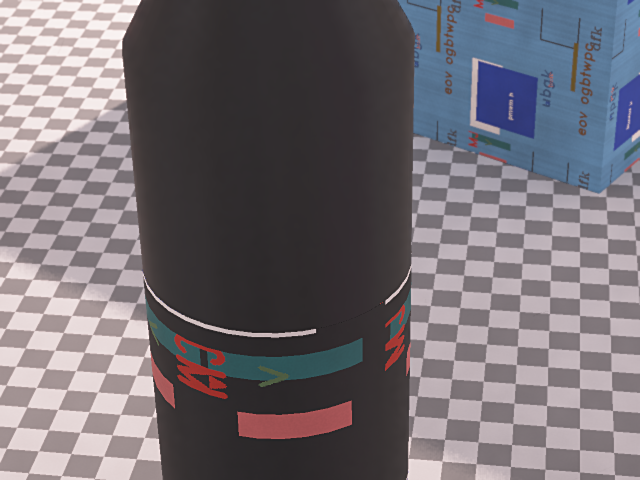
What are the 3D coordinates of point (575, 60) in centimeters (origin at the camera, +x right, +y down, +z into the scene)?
(13.5, -9.5, 80.1)

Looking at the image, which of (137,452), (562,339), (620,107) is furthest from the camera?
(620,107)

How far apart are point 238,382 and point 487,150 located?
1.385 ft

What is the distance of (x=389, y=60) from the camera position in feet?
1.43

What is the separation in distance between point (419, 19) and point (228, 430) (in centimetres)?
42.2

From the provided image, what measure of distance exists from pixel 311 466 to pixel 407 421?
4.8 cm

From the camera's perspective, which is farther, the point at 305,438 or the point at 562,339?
the point at 562,339

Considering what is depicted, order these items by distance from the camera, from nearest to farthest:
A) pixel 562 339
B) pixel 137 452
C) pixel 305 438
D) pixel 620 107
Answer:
pixel 305 438 < pixel 137 452 < pixel 562 339 < pixel 620 107

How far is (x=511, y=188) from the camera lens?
838 mm

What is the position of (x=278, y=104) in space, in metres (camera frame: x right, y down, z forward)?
(-0.011, -0.037, 0.419)

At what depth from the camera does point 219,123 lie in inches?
16.70

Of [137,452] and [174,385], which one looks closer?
[174,385]

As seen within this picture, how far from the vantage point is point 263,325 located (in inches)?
18.06

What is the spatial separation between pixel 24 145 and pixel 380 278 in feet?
1.54

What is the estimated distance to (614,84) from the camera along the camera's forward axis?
2.625 ft

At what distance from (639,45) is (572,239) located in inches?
4.41

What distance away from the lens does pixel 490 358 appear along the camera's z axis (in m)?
0.71

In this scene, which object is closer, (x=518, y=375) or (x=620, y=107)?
(x=518, y=375)

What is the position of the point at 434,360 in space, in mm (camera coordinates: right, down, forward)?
(53, 56, 706)

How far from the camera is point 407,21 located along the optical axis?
454 mm

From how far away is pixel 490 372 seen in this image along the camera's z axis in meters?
0.70

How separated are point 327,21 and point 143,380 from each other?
1.028 ft

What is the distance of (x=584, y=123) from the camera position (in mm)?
816
